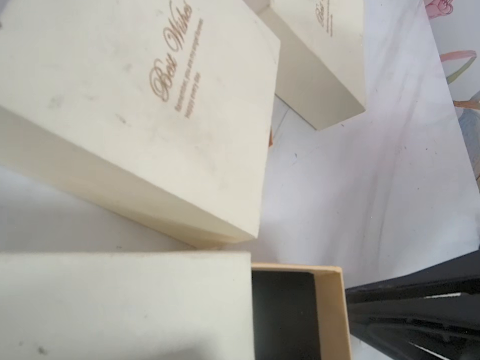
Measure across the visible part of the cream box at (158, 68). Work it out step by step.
Real size ≈ 9.1 cm
Endpoints: (6, 4), (271, 116)
Size in pixels = √((271 - 6)² + (116 - 4)²) = 288 px
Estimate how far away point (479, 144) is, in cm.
58.1
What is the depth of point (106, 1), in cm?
9.7
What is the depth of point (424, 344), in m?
0.164
